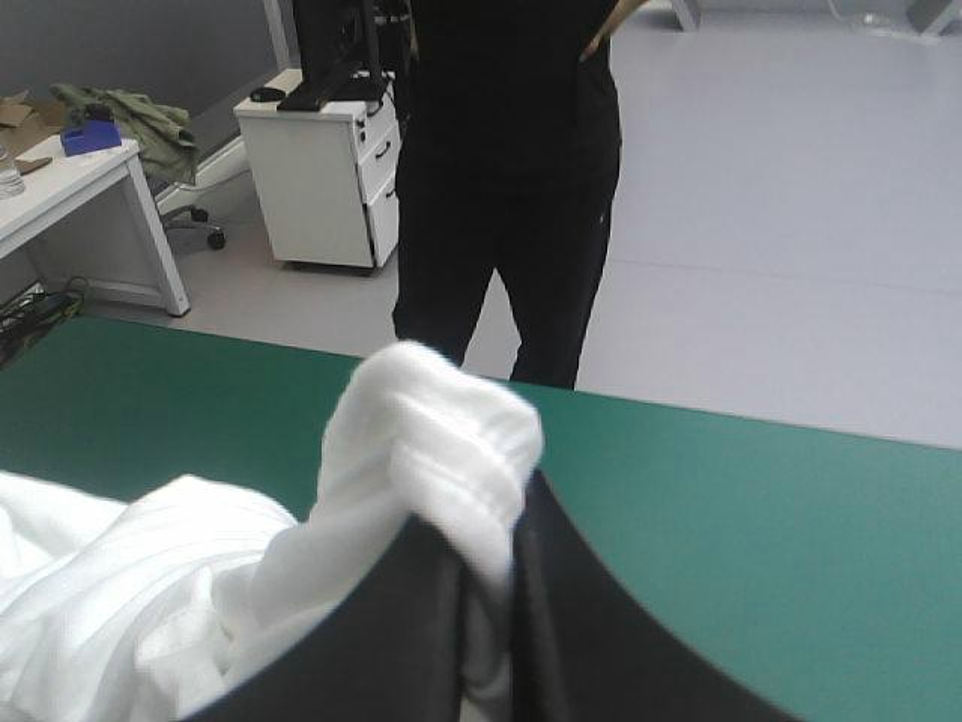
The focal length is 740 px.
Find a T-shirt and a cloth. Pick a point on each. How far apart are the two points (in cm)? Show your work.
T-shirt: pixel (513, 113), depth ≈ 108.3 cm
Cloth: pixel (158, 127), depth ≈ 272.5 cm
Difference across the image ≈ 128.5 cm
Depth difference = 272.5 − 108.3 = 164.2 cm
Distance = √(difference across the image² + depth difference²) = √(128.5² + 164.2²) = 208.5 cm
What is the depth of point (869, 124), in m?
3.389
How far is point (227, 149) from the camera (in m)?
3.664
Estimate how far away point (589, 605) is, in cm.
8.0
